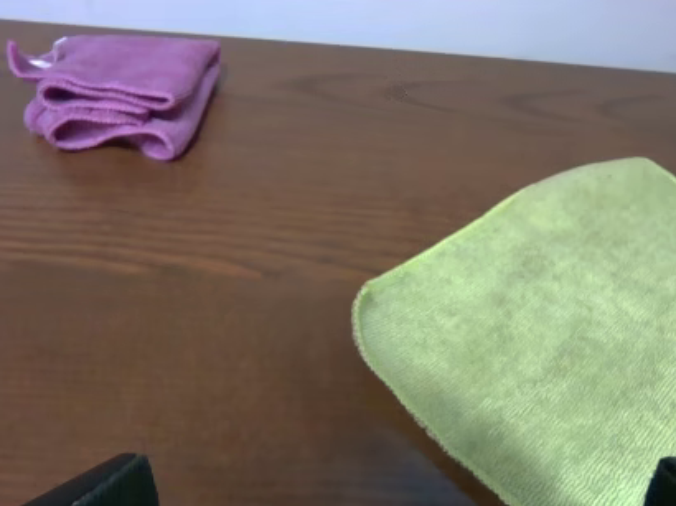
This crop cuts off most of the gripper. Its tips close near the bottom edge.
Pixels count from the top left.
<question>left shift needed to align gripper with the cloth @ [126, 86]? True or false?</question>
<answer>true</answer>
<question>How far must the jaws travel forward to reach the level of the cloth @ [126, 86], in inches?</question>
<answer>approximately 13 inches</answer>
